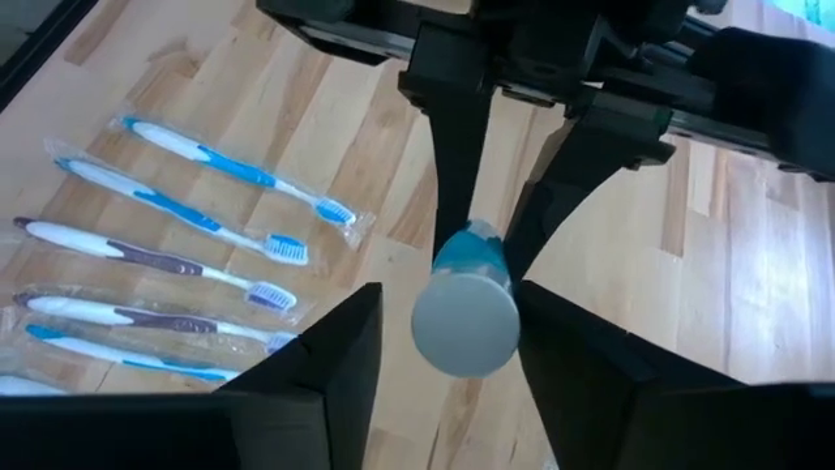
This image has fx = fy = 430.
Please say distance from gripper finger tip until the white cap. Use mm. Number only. 15
